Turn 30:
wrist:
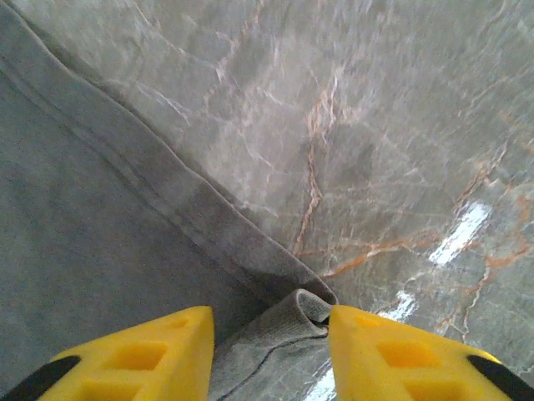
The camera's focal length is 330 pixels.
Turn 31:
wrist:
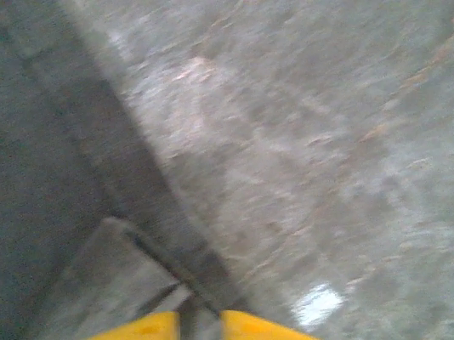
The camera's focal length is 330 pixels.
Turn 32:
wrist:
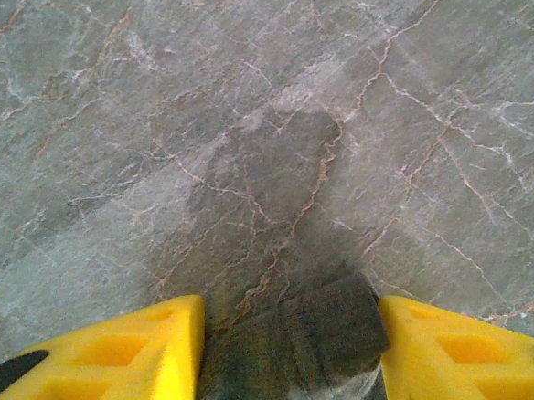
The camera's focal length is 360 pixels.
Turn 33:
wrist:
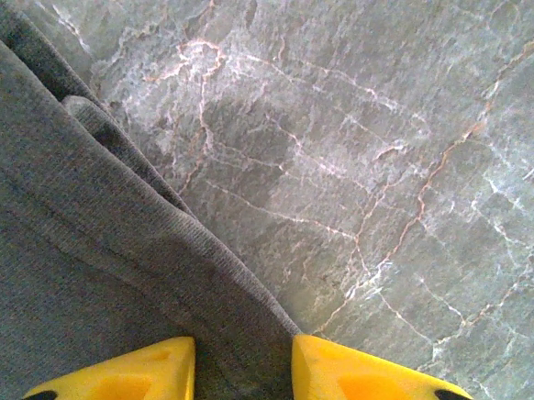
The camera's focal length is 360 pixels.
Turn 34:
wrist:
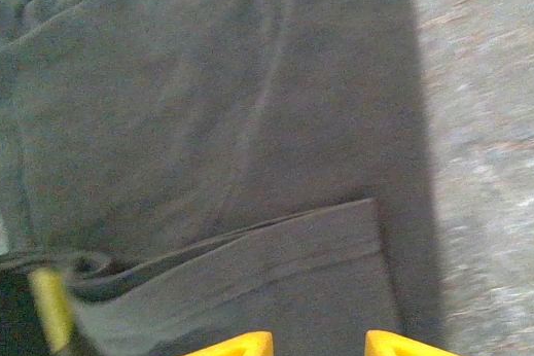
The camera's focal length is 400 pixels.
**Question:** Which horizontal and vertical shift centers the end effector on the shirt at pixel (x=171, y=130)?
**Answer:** 0.082m left and 0.009m up

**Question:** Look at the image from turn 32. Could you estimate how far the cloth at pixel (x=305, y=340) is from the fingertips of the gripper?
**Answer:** Approx. 0.008m

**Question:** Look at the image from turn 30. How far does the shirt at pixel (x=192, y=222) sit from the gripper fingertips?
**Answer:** Approx. 0.054m

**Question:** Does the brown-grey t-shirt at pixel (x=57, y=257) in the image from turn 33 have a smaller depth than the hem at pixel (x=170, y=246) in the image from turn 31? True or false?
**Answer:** True

